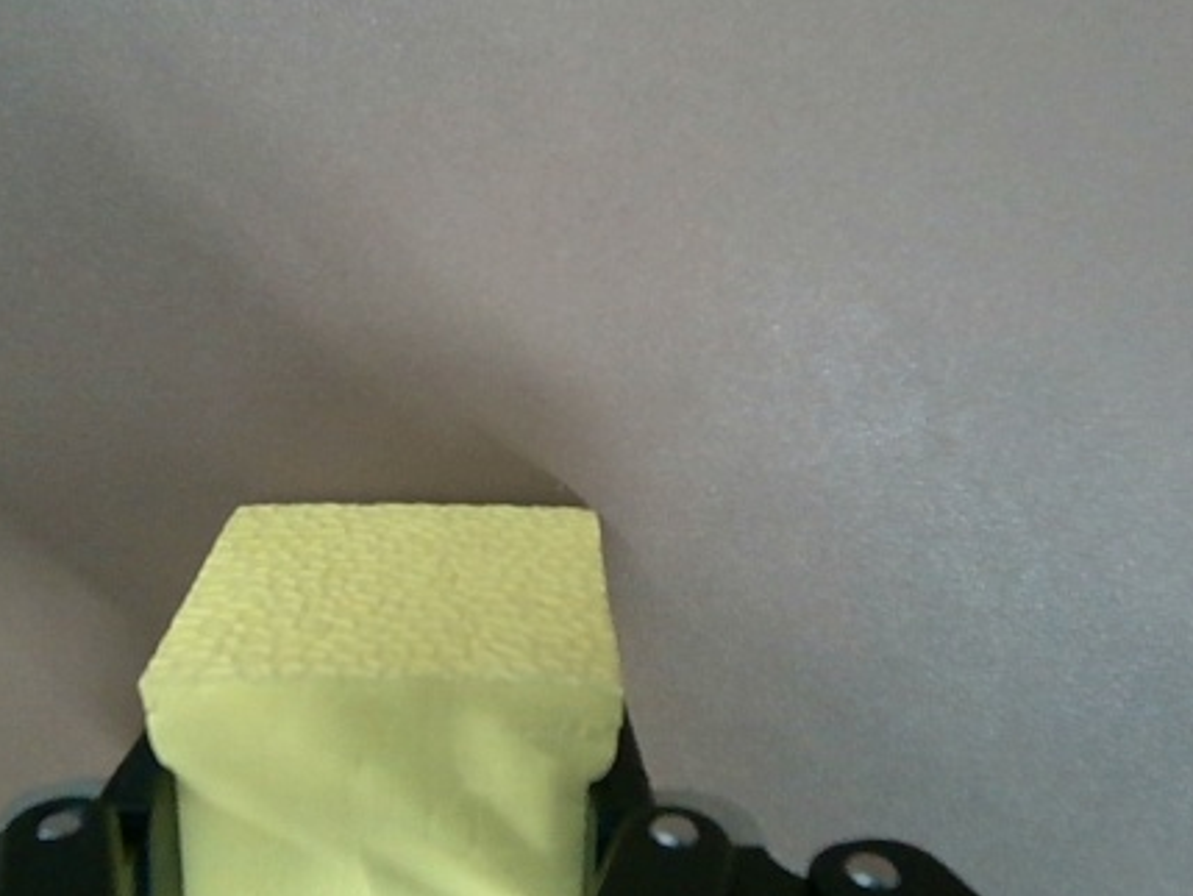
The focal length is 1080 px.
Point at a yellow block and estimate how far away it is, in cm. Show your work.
Pixel: (385, 683)
Edges: (168, 762), (607, 762)
Span in pixels = 607 − 168 = 439 px
Physical span ≈ 5.3 cm
Depth = focal length × physical span / span in pixels = 1080 × 5.3 / 439 = 13.0 cm
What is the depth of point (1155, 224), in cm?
16.7
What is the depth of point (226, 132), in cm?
17.2
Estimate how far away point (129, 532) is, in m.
0.185
